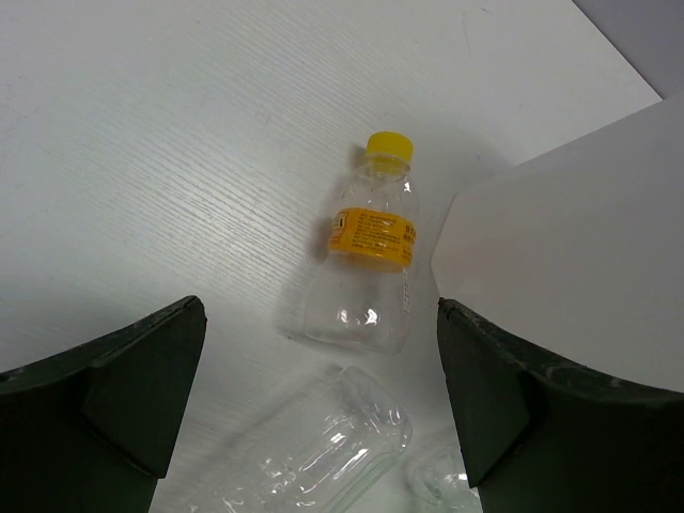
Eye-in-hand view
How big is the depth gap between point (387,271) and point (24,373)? 18.8 cm.
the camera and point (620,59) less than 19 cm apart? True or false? False.
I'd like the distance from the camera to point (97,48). 24.6 cm.
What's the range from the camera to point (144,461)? 10.3 cm.
